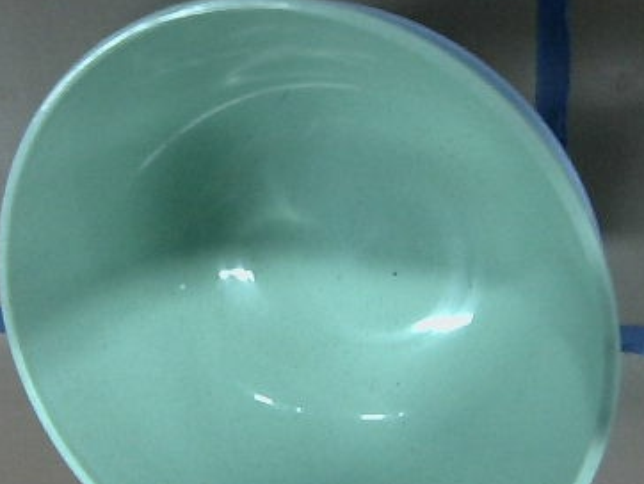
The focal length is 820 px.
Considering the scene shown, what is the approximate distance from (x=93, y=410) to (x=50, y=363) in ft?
0.06

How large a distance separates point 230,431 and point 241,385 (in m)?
0.01

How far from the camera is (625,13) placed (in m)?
0.23

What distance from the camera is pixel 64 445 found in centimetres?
22.6

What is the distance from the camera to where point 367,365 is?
0.26 meters

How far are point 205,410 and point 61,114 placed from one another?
0.338ft

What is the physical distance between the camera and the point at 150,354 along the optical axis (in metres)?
0.25

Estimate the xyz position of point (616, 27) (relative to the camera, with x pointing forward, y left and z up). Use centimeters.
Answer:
(23.6, -8.6, 6.3)

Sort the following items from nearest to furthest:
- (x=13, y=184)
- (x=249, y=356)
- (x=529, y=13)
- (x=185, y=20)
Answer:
(x=185, y=20), (x=13, y=184), (x=529, y=13), (x=249, y=356)

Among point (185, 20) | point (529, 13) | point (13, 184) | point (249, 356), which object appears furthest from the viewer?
point (249, 356)

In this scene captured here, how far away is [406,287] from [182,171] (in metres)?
0.08

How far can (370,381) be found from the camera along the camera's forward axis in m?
0.26

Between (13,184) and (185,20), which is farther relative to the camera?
(13,184)

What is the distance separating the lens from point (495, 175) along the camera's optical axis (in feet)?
0.72

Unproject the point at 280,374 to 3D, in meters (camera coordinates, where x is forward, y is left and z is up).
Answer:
(0.265, 0.013, -0.042)

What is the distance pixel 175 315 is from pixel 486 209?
0.10 m

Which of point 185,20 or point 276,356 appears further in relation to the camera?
point 276,356

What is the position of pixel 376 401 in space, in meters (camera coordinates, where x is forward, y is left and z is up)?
(0.257, -0.017, -0.049)

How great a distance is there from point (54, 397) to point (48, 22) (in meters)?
0.12

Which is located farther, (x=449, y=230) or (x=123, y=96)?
(x=449, y=230)

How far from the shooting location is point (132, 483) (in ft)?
0.76

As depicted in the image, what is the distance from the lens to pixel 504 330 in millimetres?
235

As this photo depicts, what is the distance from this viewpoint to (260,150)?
9.92 inches
